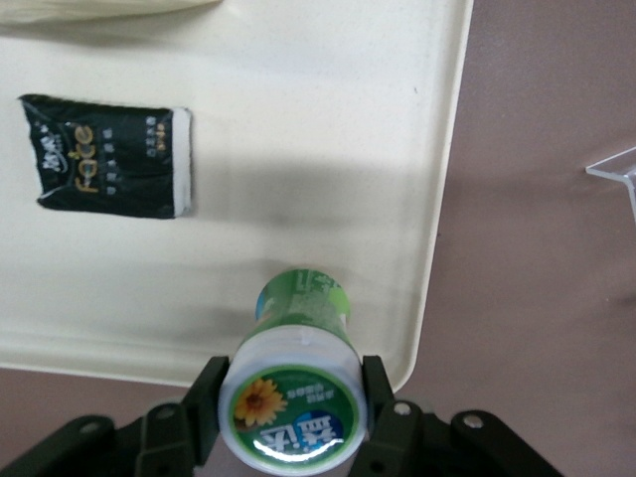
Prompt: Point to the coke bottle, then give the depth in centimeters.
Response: I don't see the coke bottle anywhere in the frame.

Prompt: Give a pixel on the green gum, and its distance along the optical axis in centimeters.
Response: column 297, row 383, 12.9 cm

Prompt: Estimate depth: pixel column 305, row 289.
Response: 18.7 cm.

